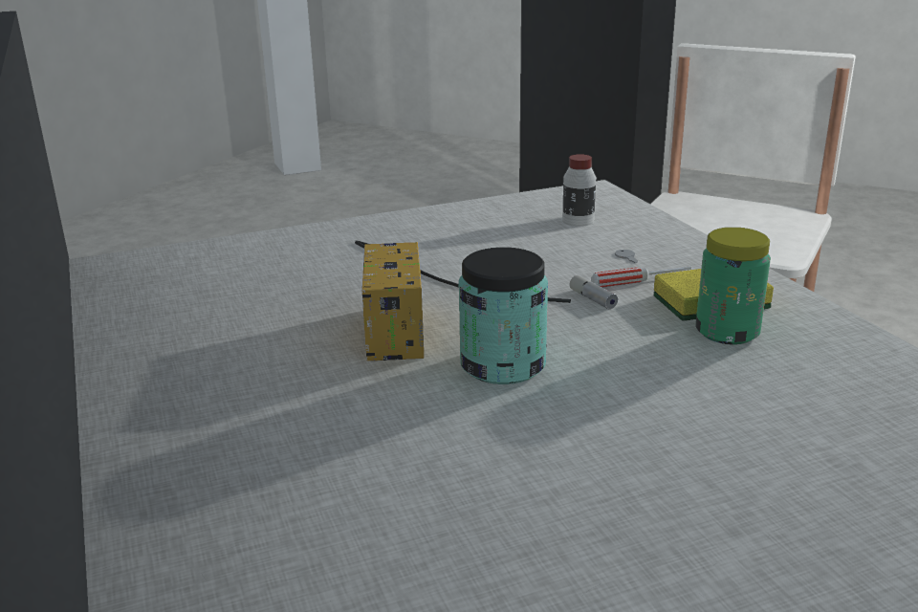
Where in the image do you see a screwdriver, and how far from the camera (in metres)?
[627, 275], 1.083 metres

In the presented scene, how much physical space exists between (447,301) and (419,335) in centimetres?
14.2

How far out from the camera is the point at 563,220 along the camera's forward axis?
1286 mm

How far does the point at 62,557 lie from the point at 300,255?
693 mm

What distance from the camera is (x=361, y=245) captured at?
3.980 ft

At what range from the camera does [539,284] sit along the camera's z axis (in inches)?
33.82

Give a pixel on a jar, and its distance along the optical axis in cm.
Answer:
(732,285), 91.6 cm

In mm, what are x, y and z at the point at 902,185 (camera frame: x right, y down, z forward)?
(1880, -513, 3907)

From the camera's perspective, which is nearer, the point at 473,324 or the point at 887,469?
the point at 887,469

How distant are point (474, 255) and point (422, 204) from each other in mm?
3004

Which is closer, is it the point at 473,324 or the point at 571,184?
the point at 473,324

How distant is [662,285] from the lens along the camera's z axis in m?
1.034

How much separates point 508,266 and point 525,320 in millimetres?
53

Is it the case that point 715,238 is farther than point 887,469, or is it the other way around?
point 715,238

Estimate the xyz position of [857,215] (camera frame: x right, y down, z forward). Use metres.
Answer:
(1.572, -0.357, 3.637)

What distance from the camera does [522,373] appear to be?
87.6 cm

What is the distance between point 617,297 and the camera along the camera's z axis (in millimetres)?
1030

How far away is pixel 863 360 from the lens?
35.96 inches

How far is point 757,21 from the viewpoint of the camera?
393.3 centimetres
